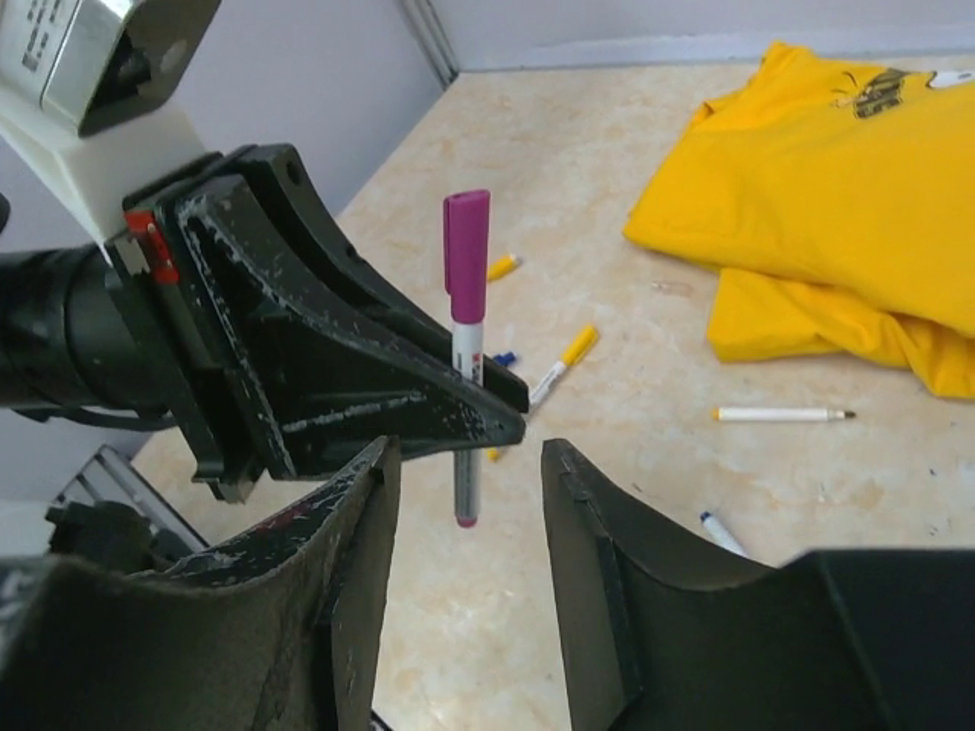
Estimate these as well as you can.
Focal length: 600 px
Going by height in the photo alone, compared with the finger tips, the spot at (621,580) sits lower.
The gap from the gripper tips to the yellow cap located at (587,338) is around 36.5 centimetres.
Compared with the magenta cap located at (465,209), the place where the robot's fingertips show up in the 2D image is lower.
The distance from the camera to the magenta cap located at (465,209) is 16.7 centimetres.
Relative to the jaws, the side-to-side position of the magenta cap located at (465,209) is 0.2 centimetres left.
